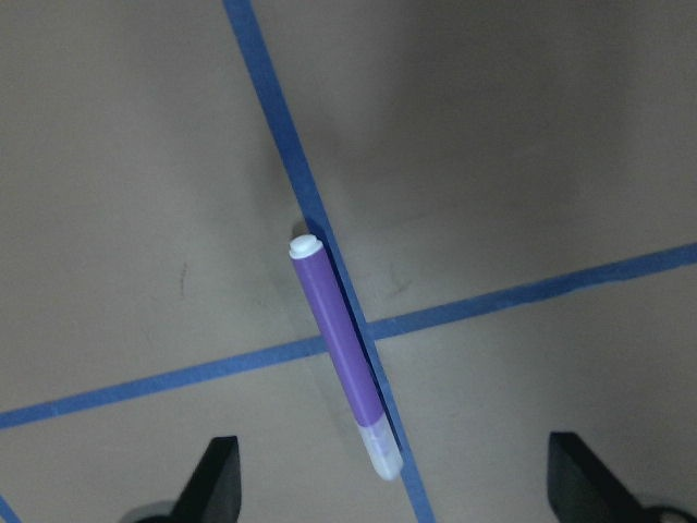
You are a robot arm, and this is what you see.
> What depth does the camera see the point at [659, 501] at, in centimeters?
The point at [659, 501] has a depth from the camera of 25.9 cm.
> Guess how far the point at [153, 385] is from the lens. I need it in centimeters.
From the lens, the point at [153, 385] is about 24.2 cm away.
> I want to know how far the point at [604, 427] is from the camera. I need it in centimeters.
The camera sees the point at [604, 427] at a depth of 24.0 cm.
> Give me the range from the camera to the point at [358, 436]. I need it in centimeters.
The point at [358, 436] is at a depth of 24.8 cm.
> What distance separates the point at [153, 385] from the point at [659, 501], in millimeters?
The distance separating the point at [153, 385] and the point at [659, 501] is roughly 262 mm.
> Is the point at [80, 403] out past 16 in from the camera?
no
